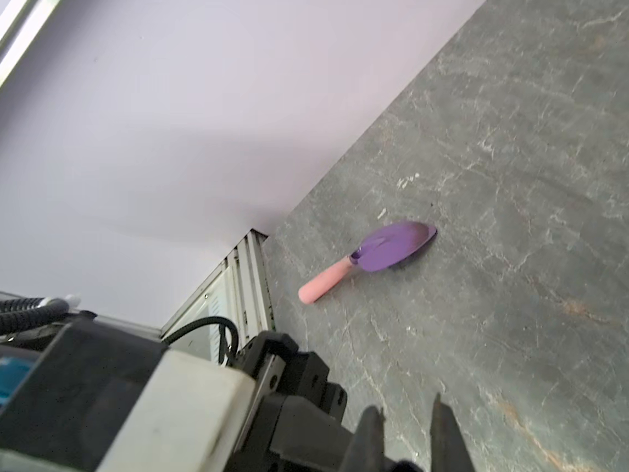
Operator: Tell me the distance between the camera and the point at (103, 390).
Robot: 10.2 centimetres.
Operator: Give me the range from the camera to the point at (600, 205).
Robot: 28.4 centimetres.
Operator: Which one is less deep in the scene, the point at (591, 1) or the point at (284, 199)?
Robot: The point at (591, 1).
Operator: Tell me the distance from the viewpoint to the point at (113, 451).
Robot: 9.6 centimetres.
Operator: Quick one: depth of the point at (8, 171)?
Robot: 60.4 centimetres.
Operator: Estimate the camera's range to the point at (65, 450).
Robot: 9.6 centimetres.
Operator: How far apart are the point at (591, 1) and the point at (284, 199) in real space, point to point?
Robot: 53.8 centimetres.
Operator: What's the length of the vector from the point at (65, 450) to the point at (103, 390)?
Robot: 1.1 centimetres.
